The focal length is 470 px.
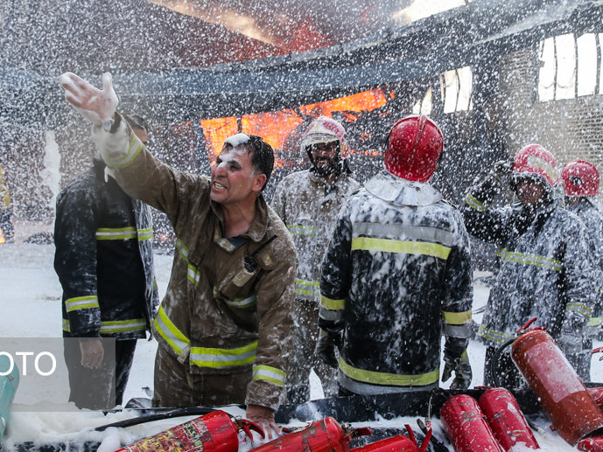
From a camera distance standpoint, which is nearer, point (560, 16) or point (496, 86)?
point (560, 16)

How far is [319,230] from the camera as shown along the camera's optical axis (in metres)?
3.42

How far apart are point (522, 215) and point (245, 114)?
6.81m

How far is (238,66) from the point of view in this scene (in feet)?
28.5

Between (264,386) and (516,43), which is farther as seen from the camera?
(516,43)

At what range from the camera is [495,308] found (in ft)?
11.2

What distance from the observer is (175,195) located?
2.03 m

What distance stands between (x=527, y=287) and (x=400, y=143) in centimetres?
161

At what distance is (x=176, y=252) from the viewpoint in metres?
2.22

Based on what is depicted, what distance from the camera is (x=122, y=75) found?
8417mm

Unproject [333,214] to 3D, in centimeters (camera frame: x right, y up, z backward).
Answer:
(22, 8, -341)

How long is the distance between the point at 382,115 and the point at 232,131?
3.10m

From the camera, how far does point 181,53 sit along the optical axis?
11.6 metres

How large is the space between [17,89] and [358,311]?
26.7ft

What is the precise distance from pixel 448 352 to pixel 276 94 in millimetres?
6918

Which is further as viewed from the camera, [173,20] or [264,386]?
[173,20]

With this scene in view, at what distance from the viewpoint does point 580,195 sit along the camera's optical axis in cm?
383

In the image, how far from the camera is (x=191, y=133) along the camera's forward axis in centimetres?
967

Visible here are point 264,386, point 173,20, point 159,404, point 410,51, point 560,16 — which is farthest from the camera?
point 173,20

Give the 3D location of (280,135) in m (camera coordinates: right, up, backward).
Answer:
(-0.47, 1.94, -9.98)

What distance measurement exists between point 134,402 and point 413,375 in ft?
4.89

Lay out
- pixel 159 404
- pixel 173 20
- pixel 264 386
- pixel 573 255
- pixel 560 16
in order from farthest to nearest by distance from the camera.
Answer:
1. pixel 173 20
2. pixel 560 16
3. pixel 573 255
4. pixel 159 404
5. pixel 264 386

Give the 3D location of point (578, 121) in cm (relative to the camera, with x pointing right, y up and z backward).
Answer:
(445, 172, -818)
